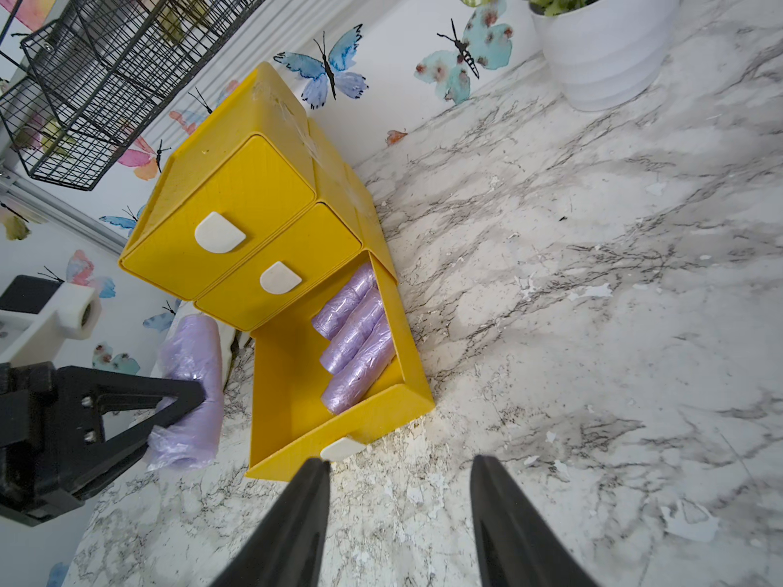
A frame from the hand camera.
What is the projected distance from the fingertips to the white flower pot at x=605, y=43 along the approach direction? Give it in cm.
About 31.1 centimetres.
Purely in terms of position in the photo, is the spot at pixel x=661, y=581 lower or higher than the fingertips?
Lower.
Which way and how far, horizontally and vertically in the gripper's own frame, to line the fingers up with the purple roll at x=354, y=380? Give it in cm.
Left: 3.9 centimetres and down: 13.7 centimetres.
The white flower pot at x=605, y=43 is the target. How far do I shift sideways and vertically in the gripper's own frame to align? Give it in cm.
Right: 19.8 centimetres and up: 14.4 centimetres.
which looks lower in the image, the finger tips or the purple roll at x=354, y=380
The finger tips.
